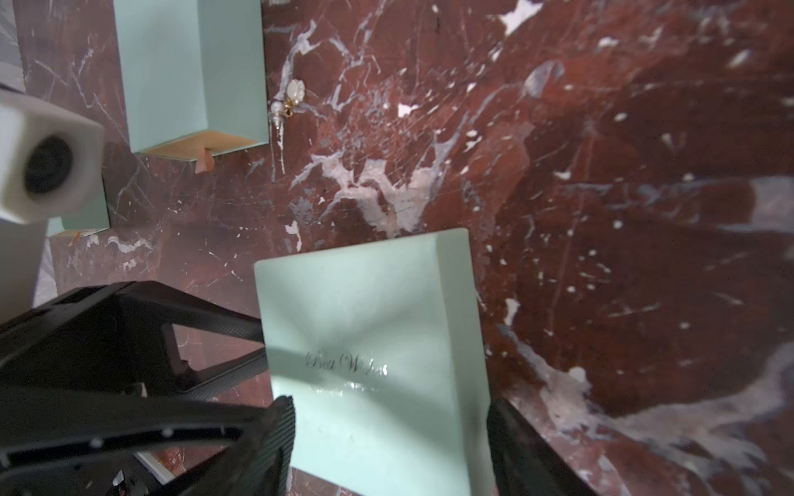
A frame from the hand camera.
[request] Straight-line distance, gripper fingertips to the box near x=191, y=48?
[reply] 17.5 centimeters away.
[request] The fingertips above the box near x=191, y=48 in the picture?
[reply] No.
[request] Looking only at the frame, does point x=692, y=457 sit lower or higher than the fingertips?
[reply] Point x=692, y=457 is lower in the frame.
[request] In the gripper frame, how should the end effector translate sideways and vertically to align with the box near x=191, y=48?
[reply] The in-plane displacement from the gripper axis to the box near x=191, y=48 amounts to 9.7 centimeters to the left and 10.9 centimeters up.
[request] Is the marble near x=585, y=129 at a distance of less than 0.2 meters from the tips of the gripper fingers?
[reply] Yes
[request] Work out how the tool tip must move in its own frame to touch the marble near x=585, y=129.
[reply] Go 6.4 centimeters to the right, 8.0 centimeters up and 3.6 centimeters forward.
